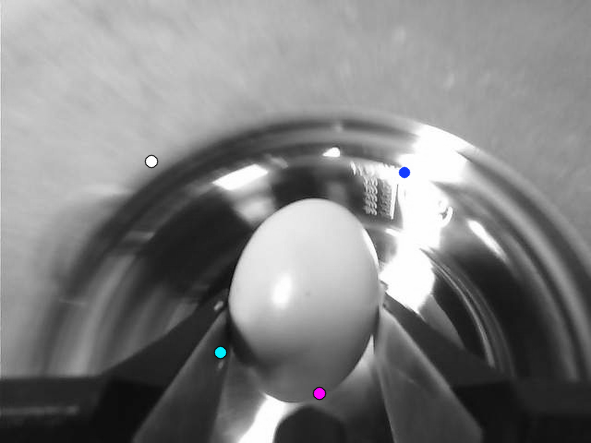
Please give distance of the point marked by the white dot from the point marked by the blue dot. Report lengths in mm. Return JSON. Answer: {"result_mm": 270}
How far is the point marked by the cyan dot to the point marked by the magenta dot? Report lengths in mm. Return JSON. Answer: {"result_mm": 28}
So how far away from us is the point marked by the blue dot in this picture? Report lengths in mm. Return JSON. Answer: {"result_mm": 198}
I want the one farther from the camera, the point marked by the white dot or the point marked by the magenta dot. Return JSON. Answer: {"result": "point marked by the white dot"}
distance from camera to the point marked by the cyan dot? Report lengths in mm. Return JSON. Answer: {"result_mm": 108}
